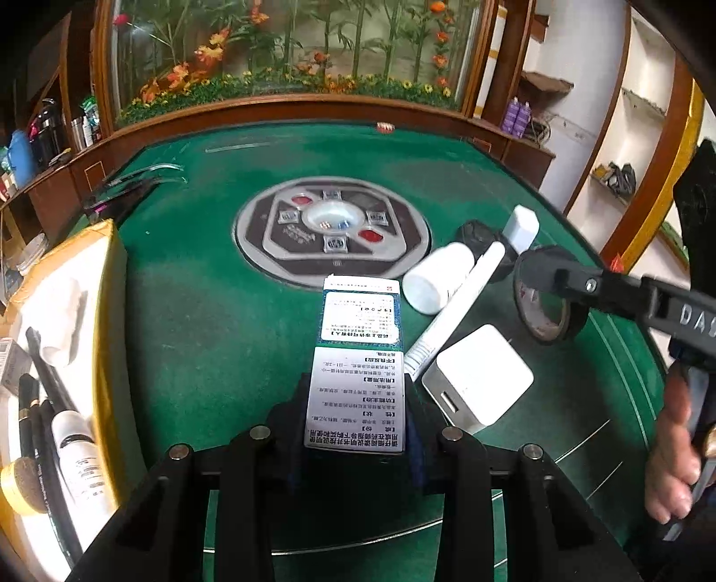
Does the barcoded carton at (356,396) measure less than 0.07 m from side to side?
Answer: yes
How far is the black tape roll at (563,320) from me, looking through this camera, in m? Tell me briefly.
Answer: The camera is 0.110 m from the black tape roll at (563,320).
